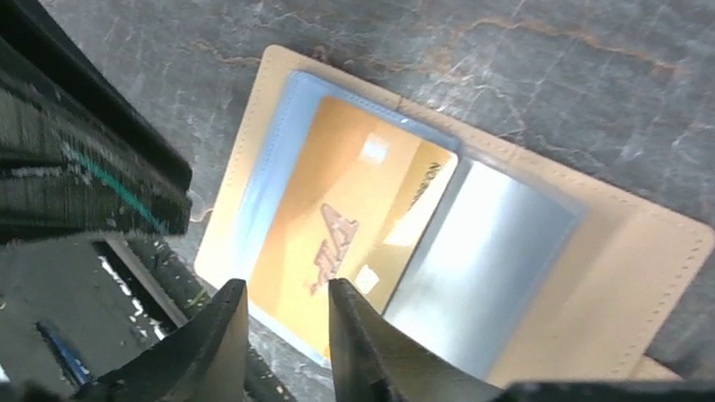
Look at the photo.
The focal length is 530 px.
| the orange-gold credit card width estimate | 5 cm |
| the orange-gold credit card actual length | 9 cm |
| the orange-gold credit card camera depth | 18 cm |
